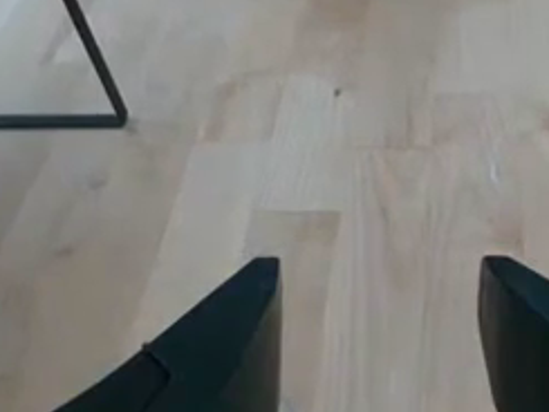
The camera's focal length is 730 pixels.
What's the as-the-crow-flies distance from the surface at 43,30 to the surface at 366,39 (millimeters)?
247 mm.
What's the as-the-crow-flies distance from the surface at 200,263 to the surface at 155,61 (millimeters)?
180 mm.
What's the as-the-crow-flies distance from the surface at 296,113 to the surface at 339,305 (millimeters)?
140 mm.
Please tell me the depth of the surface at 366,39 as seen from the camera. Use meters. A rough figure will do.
0.47 m.
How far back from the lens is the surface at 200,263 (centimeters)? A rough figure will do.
38 cm.
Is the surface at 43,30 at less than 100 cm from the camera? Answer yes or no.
Yes.
